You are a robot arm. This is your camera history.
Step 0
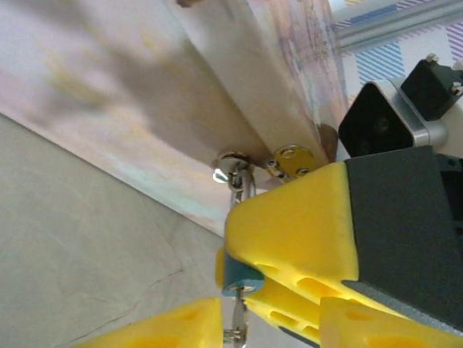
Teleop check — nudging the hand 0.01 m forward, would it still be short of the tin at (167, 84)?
Yes.
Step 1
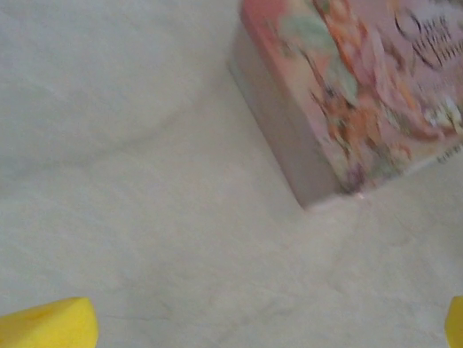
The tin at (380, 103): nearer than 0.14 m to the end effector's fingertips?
No.
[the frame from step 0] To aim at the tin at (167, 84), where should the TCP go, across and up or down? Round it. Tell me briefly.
0.03 m left and 0.06 m up.
